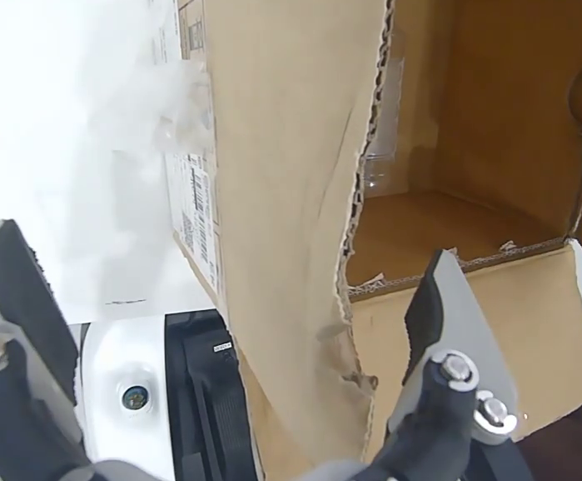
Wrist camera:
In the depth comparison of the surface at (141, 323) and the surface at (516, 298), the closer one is the surface at (516, 298).
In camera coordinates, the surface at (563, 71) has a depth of 12.1 inches.
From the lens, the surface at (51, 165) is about 11.4 inches away.
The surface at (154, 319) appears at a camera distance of 27.5 inches.
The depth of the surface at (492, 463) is 3.3 inches.
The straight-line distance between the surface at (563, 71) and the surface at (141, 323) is 26.1 inches.
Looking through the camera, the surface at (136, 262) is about 13.8 inches away.
